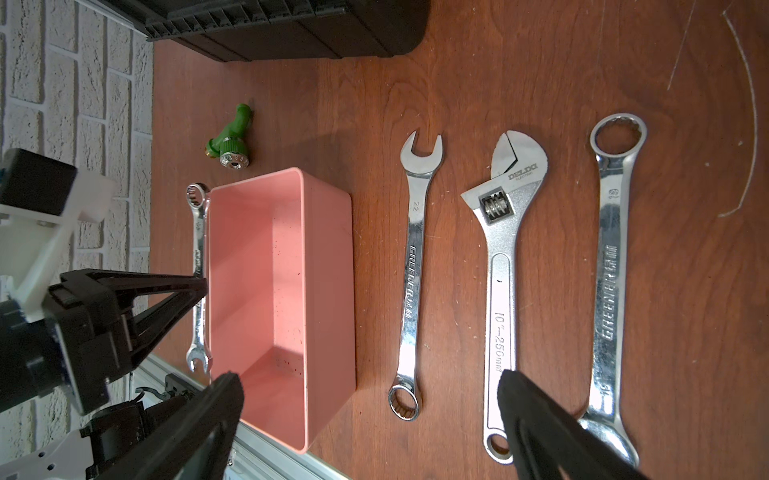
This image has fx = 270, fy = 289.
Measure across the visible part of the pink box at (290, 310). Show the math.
Actual size: about 16.4 cm
Edge pixels: (210, 312), (353, 309)
Size in the image = sqrt((353 - 210)^2 + (312 - 309)^2) = 143 px
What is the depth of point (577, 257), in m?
0.194
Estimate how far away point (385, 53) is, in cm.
26.8
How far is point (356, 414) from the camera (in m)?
0.298
